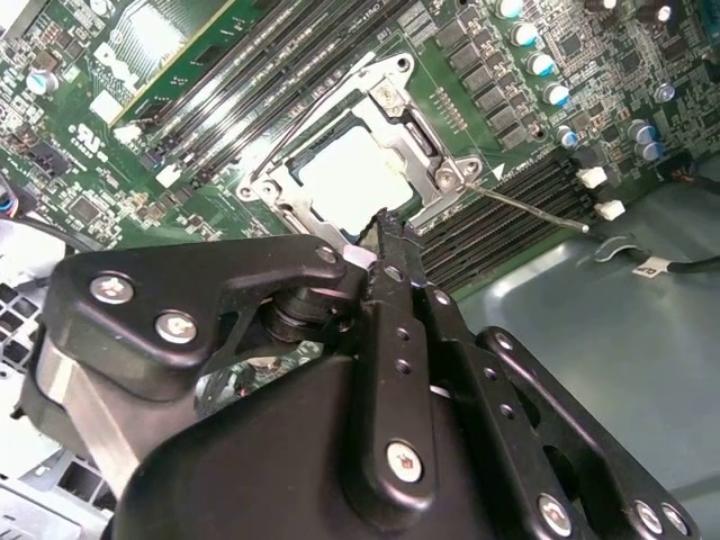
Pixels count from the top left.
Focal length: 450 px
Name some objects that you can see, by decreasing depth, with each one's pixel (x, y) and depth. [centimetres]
- black cable: [73, 242], 23.1 cm
- black cable: [640, 257], 19.4 cm
- black cable: [701, 181], 18.5 cm
- green computer motherboard: [124, 123], 17.5 cm
- black cable: [712, 264], 16.7 cm

